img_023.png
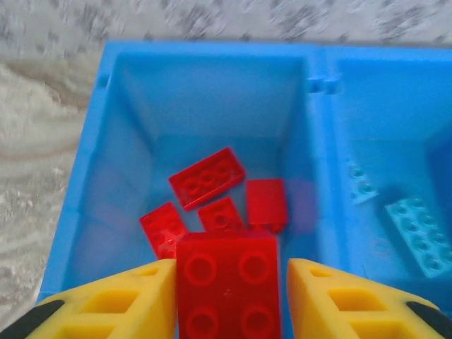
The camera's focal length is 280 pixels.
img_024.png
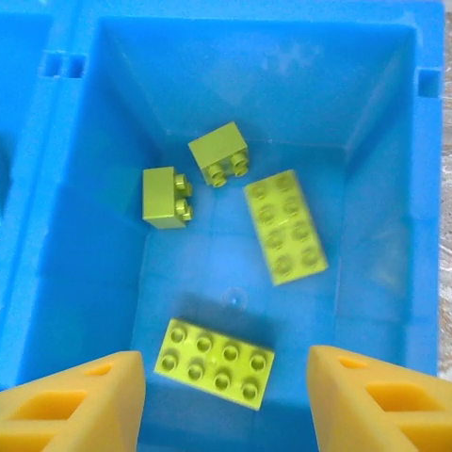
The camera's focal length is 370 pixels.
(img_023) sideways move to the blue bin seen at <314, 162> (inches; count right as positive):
1.9
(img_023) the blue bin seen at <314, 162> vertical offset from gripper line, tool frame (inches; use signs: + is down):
-0.2
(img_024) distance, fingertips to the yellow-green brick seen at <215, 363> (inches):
4.9
